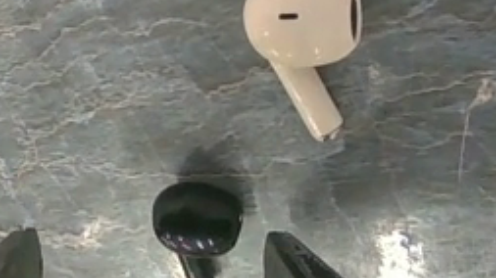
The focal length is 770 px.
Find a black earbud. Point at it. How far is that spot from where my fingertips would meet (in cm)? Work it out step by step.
Where the fingertips would meet: at (153, 245), depth ≈ 14.9 cm
Black earbud: at (198, 216), depth ≈ 15.3 cm
Forward = object depth − fingertip depth = 15.3 − 14.9 = 0.4 cm
Right of the fingertips ≈ 0.9 cm
Down from the fingertips ≈ -0.5 cm
Total distance = √(forward² + right² + down²) = √(0.4² + 0.9² + (-0.5)²) = 1.1 cm
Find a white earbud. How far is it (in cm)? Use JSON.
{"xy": [304, 14], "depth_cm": 11.5}
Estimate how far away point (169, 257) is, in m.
0.178
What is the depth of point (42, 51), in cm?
16.2
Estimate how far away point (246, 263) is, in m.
0.166
